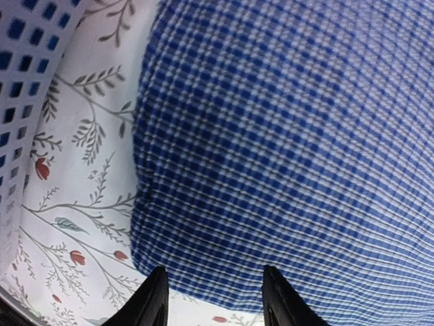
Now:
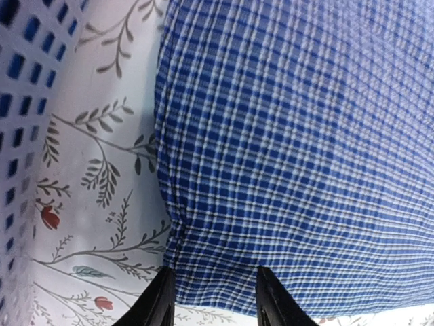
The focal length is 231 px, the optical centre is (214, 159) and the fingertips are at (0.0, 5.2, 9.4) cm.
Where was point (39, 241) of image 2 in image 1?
[30, 189]
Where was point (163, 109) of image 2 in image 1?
[147, 78]
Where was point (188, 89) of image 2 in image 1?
[174, 62]
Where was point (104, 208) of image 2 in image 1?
[88, 165]
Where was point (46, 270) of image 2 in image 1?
[32, 218]
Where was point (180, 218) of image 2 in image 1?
[147, 181]
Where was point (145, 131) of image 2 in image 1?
[133, 97]
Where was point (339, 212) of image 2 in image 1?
[318, 211]
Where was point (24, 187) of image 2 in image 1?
[20, 135]
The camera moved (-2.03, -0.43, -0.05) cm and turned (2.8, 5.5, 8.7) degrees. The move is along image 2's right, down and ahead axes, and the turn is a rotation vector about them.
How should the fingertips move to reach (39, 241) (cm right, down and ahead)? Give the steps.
Match in image 1: (30, 189)
Lens distortion: too large to triangulate
Depth ≈ 9.7 cm
Right of the camera ≈ -9.6 cm
Down from the camera ≈ 4.5 cm
From the fingertips = (right, down, depth) - fingertips = (-9.6, 4.5, 9.7) - (0.0, 5.2, 9.4) = (-9.6, -0.7, 0.3) cm
Would closing now pinch that exact spot? no
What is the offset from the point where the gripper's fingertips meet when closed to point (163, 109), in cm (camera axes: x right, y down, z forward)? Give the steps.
Match in image 1: (147, 78)
Lens distortion: small
With the camera's turn undone = (147, 78) rotated by (-2.8, -5.5, -8.7) degrees = (112, 101)
Shift in x = 112 - 163 = -51 px
Pixels from centre = 112 - 214 = -102 px
Depth = (focal length × move right - pixels from centre × move ahead) / shift = (231 × (-2.03) - (-102) × (-0.05)) / (-51) = (-468.93 - 5.1) / (-51) = -474.03 / (-51) = 9.3 cm
Right of the camera ≈ -2.2 cm
Down from the camera ≈ -2.1 cm
From the fingertips = (right, down, depth) - fingertips = (-2.2, -2.1, 9.3) - (0.0, 5.2, 9.4) = (-2.2, -7.3, -0.1) cm
Would closing now pinch that exact spot? no
